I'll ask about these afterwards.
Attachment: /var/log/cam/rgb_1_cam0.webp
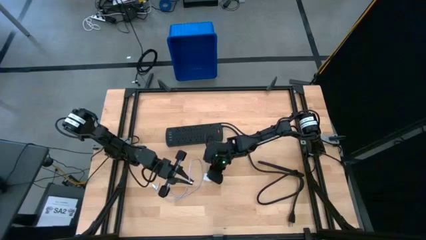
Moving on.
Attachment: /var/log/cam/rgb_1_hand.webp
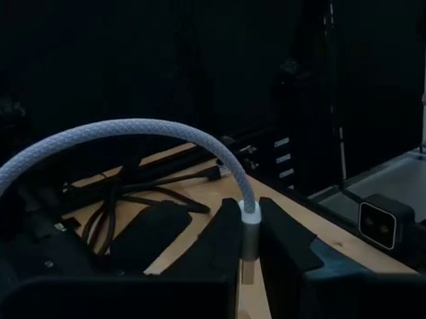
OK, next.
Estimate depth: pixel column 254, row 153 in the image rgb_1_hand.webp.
About 28.6 in.
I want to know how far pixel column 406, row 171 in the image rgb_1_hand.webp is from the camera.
About 79.9 in.
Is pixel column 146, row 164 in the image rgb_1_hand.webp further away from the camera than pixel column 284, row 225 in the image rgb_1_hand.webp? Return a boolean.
True
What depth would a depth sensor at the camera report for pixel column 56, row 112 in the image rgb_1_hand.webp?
About 27.0 in.
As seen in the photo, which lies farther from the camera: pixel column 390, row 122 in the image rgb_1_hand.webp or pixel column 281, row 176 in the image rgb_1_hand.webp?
Pixel column 390, row 122 in the image rgb_1_hand.webp.
